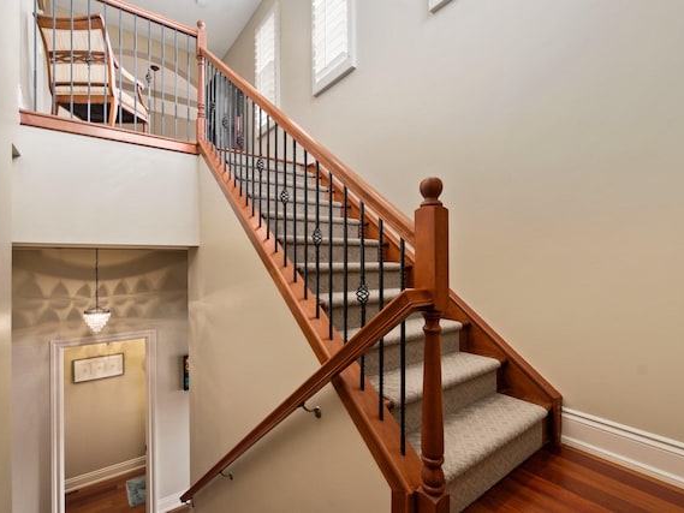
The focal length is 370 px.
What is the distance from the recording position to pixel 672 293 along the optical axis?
1513 millimetres

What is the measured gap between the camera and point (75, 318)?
11.6ft

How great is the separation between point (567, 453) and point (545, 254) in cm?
93

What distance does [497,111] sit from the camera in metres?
2.07

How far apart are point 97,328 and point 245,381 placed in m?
2.00

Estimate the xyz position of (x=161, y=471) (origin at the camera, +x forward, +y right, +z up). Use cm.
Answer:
(398, -196, -233)

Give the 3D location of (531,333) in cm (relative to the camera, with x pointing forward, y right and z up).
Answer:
(195, 97, -39)

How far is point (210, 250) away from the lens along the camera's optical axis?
268cm

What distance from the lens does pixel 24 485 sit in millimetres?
3258

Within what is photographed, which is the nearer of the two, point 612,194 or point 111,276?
point 612,194

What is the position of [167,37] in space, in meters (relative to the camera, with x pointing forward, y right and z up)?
(5.69, -2.70, 3.38)

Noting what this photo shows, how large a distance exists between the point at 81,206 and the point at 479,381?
2640 mm

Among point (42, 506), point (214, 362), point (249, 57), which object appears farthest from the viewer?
point (249, 57)

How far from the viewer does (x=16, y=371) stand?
323 centimetres

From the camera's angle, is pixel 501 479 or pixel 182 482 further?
pixel 182 482

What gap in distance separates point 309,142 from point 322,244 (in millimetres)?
835

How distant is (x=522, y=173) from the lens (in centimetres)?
196

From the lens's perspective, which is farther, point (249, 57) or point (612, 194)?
point (249, 57)

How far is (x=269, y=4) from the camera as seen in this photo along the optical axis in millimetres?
4439

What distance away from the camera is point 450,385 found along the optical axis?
170cm

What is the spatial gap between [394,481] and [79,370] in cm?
534

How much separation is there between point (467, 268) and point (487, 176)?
537 millimetres

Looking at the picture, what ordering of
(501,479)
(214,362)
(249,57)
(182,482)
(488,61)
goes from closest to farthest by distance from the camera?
1. (501,479)
2. (488,61)
3. (214,362)
4. (182,482)
5. (249,57)
